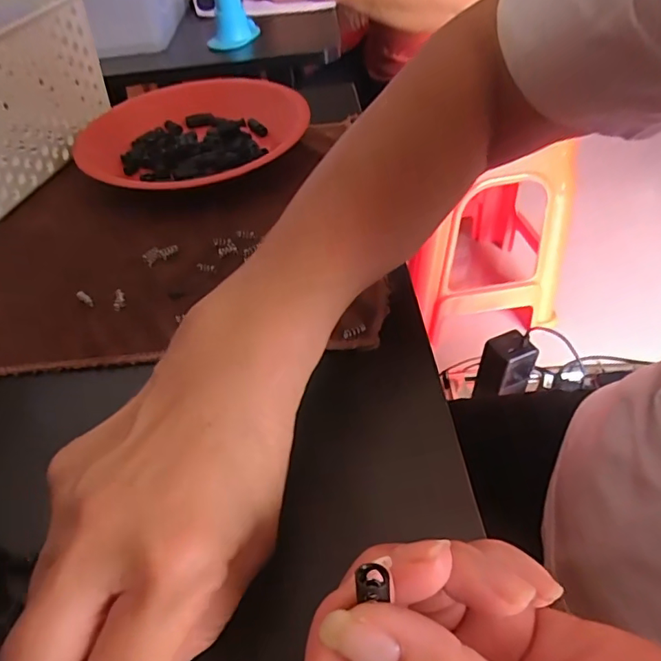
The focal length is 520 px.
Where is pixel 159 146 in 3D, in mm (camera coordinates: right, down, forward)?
(-150, -158, 457)

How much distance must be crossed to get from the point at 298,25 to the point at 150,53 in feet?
0.765

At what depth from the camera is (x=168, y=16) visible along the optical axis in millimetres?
758

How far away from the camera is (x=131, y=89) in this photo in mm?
656

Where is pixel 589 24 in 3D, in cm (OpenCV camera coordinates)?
(10.9, -12.9, 24.4)

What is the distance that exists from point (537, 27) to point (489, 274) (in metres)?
1.425

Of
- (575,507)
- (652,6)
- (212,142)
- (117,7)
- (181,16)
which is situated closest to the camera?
(652,6)

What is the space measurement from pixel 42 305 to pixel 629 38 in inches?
13.65

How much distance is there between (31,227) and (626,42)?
0.395 meters

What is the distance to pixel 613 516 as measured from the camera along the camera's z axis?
30.3cm

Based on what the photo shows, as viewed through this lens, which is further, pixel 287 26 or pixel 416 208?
pixel 287 26

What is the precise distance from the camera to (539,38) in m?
0.255

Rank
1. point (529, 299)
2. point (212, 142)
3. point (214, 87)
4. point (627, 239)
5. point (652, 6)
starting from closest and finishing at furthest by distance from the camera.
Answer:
point (652, 6)
point (212, 142)
point (214, 87)
point (529, 299)
point (627, 239)

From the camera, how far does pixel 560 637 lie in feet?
0.541

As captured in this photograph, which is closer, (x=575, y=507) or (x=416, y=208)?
(x=416, y=208)

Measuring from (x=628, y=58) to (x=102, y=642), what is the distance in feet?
0.993

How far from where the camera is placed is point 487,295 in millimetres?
1233

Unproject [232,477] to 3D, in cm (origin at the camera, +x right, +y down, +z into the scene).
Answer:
(-3.2, 4.8, 16.3)

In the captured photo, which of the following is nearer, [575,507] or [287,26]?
[575,507]

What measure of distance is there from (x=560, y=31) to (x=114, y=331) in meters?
0.275

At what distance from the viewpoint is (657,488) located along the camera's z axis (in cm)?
29.0

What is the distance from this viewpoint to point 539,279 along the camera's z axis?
124.3 centimetres

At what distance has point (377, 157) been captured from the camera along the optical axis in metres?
0.255
